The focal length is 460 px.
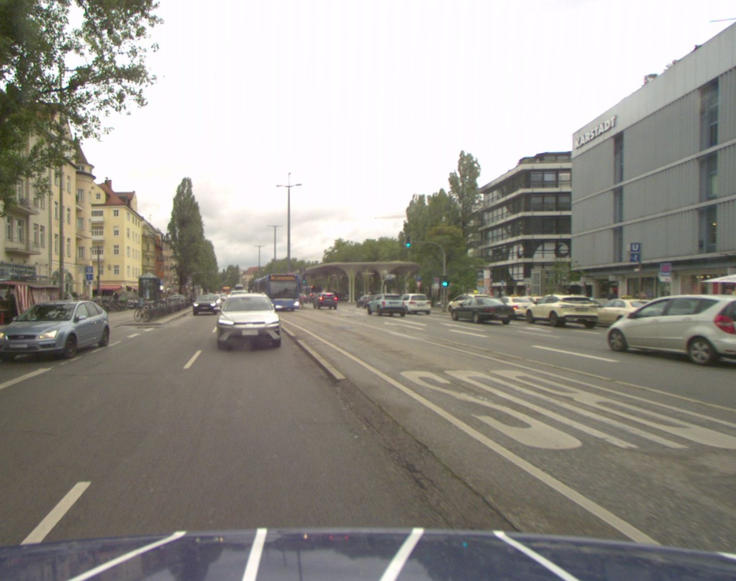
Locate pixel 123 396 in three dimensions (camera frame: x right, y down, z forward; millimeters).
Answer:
(-4135, 1786, 7059)

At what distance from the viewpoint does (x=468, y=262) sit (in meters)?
56.0

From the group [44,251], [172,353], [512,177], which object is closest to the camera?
[172,353]

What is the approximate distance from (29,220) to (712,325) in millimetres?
48053

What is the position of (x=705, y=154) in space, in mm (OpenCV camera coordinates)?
(24612, -10299, 42361)

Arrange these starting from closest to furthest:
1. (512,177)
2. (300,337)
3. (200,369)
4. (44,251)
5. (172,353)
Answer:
(200,369) → (172,353) → (300,337) → (44,251) → (512,177)

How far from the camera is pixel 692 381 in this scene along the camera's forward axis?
11.0 meters

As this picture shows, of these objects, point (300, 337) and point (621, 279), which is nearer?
point (300, 337)

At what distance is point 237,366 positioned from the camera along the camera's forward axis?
33.1 feet

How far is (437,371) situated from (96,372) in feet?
23.6

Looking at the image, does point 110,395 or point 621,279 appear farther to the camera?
point 621,279

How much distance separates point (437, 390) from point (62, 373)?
7.86 meters

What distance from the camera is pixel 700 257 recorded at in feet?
140

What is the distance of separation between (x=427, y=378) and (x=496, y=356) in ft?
16.8

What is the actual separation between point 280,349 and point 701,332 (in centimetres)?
971

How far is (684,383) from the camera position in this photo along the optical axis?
10.4m

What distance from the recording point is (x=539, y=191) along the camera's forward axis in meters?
78.8

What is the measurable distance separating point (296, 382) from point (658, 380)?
7251 millimetres

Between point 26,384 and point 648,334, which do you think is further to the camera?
point 648,334

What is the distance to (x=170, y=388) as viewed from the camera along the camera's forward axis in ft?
25.3

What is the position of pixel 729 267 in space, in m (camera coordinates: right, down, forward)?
(25.58, -1.61, 41.33)

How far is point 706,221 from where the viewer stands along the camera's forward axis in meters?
43.5

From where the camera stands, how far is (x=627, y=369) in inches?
484
